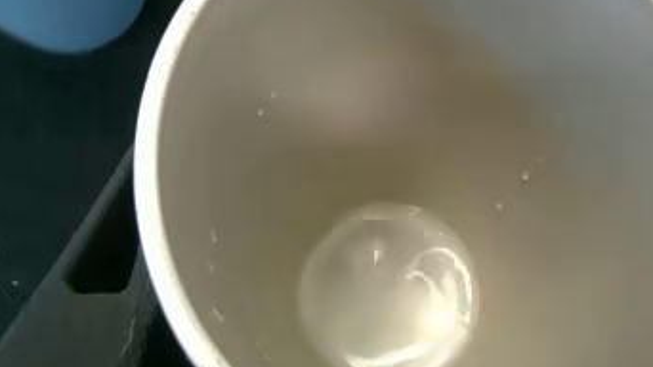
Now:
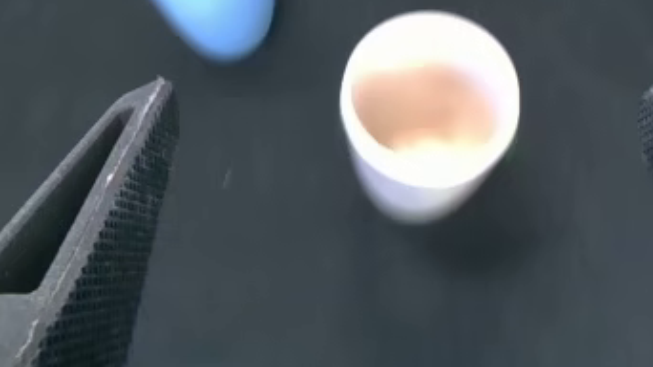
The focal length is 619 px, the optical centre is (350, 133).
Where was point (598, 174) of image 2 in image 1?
out of view
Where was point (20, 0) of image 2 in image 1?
out of view
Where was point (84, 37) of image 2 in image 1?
out of view
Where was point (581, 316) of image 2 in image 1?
out of view
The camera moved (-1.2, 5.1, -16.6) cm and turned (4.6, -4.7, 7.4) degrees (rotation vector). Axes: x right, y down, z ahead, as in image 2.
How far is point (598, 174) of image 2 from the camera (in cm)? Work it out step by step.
In image 1: out of view, so can't triangulate
Depth by eye ≈ 35.7 cm
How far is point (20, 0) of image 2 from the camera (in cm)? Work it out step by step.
In image 1: out of view, so can't triangulate
Depth by eye ≈ 43.2 cm
